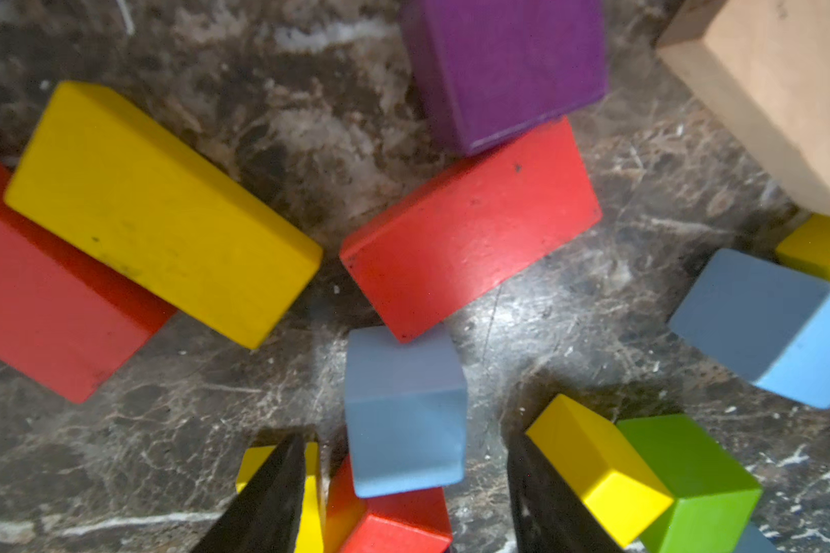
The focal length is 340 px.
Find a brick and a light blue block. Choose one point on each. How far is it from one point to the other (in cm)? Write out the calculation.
Brick: pixel (112, 183), depth ≈ 7.1 cm
Light blue block: pixel (404, 380), depth ≈ 8.4 cm
Gap across the image ≈ 7.4 cm
Depth gap = 8.4 − 7.1 = 1.3 cm
Total distance = √(gap across the image² + depth gap²) = √(7.4² + 1.3²) = 7.5 cm
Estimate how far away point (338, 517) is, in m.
0.10
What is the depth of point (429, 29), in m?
0.06
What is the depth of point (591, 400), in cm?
12.6
